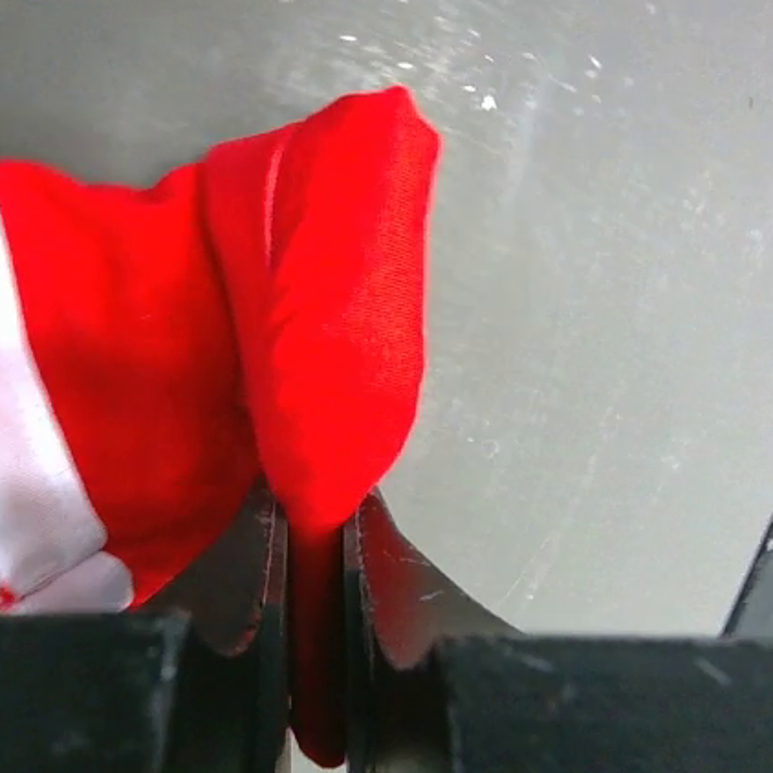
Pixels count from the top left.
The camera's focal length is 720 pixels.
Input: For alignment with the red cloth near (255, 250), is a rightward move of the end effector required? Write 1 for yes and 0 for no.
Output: 0
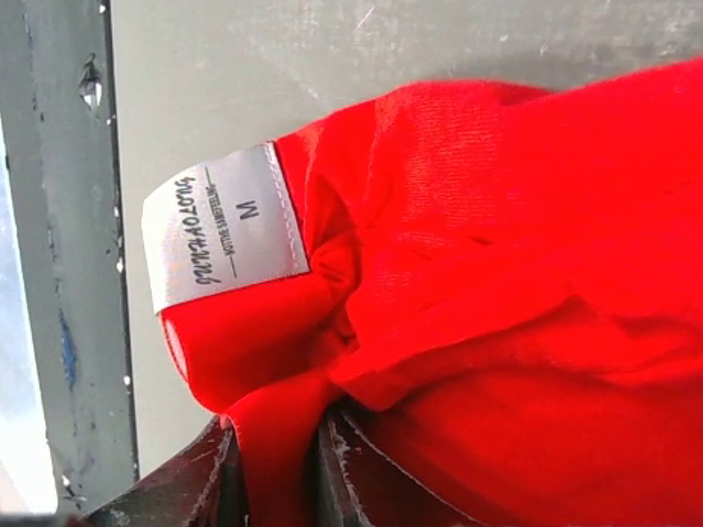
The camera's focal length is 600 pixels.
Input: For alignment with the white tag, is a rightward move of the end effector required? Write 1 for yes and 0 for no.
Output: 0
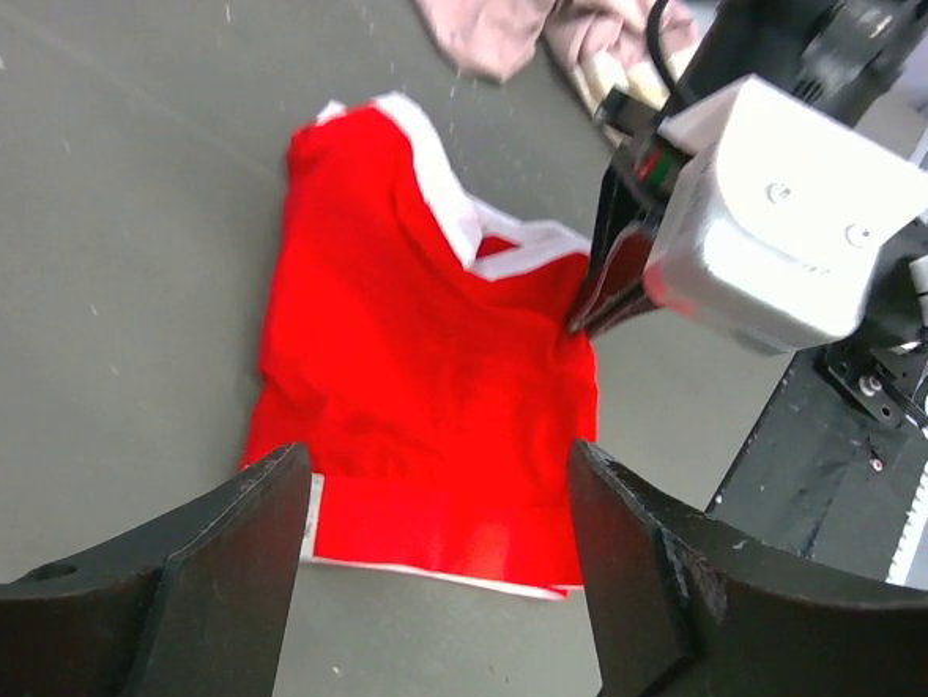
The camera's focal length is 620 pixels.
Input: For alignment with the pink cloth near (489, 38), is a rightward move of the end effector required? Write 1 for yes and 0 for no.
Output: 1
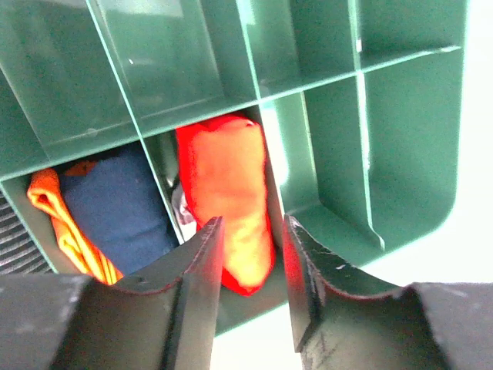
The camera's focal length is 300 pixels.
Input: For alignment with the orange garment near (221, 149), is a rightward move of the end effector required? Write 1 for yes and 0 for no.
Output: 0
